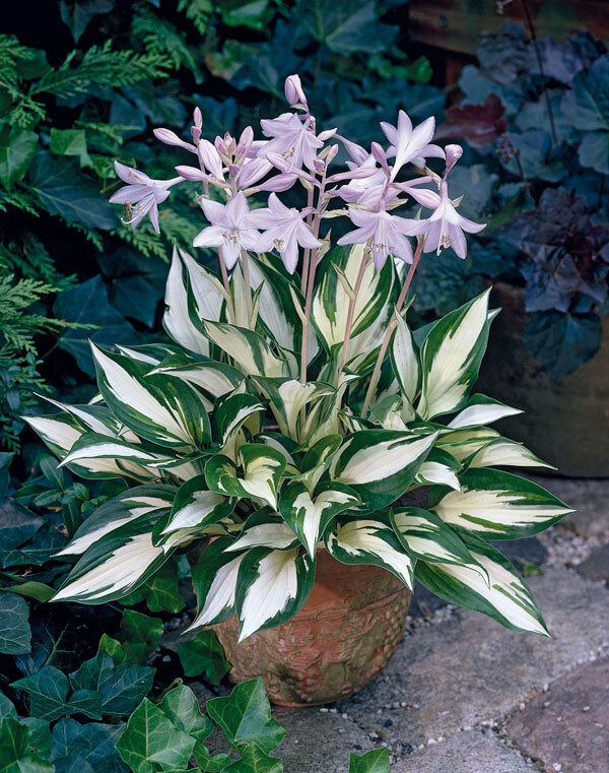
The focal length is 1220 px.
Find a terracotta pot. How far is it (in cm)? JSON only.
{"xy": [324, 638], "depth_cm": 117.8}
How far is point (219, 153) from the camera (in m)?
1.068
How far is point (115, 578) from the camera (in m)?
1.121
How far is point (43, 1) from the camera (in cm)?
153.2
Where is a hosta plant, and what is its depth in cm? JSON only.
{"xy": [300, 389], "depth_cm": 110.7}
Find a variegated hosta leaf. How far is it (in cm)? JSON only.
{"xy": [497, 505], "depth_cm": 117.3}
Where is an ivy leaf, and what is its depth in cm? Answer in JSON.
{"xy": [88, 314], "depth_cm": 144.1}
